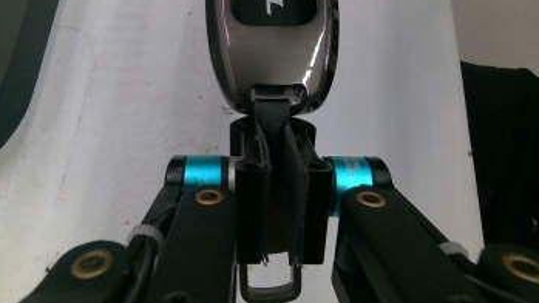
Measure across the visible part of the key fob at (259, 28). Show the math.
Physical size ≈ 3.4 cm
Endpoints: (207, 28), (337, 28)
Apparent size = 337 - 207 = 130 px
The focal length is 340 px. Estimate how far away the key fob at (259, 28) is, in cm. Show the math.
Distance from the camera = focal length × physical size / apparent size = 340 × 3.4 / 130 = 8.9 cm
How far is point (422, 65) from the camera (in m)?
0.239
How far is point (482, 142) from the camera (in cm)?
36.0
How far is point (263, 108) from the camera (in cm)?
8.5
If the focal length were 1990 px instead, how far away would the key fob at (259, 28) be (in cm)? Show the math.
Distance from the camera = focal length × physical size / apparent size = 1990 × 3.4 / 130 = 52.0 cm
